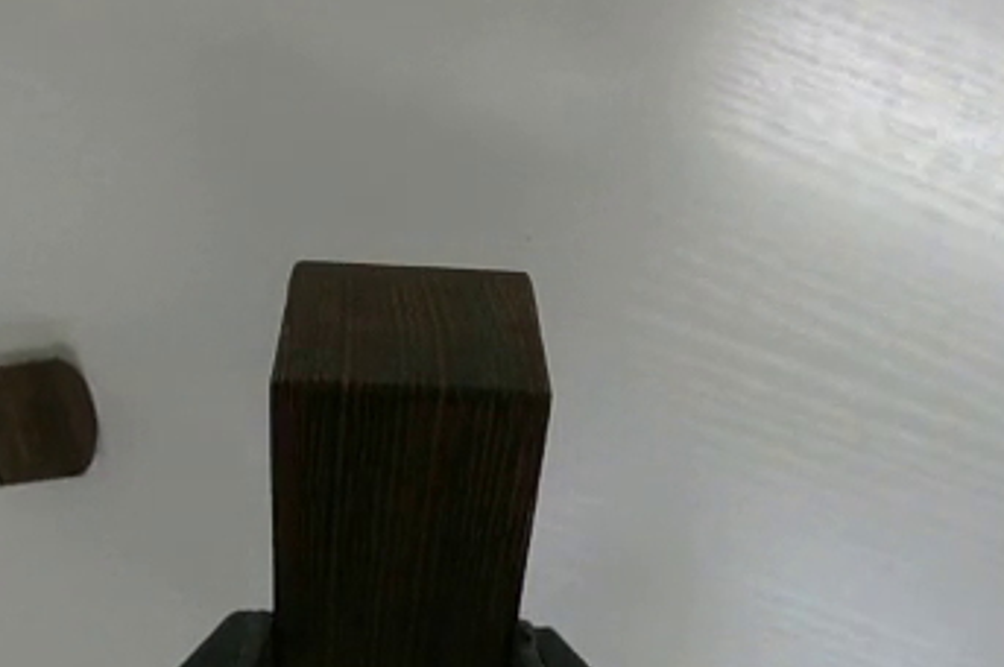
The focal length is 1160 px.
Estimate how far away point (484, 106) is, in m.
0.29
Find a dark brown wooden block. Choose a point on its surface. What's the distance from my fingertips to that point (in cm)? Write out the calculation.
Where the fingertips would meet: pixel (386, 647), depth ≈ 14.9 cm
Dark brown wooden block: pixel (408, 390), depth ≈ 11.8 cm
Ahead = object depth - fingertip depth = 11.8 - 14.9 = -3.1 cm
Right of the fingertips ≈ 0.3 cm
Down from the fingertips ≈ -3.1 cm
Total distance = √(ahead² + right² + down²) = √((-3.1)² + 0.3² + (-3.1)²) = 4.4 cm
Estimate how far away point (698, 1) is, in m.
0.27
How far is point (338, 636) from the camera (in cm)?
13.9
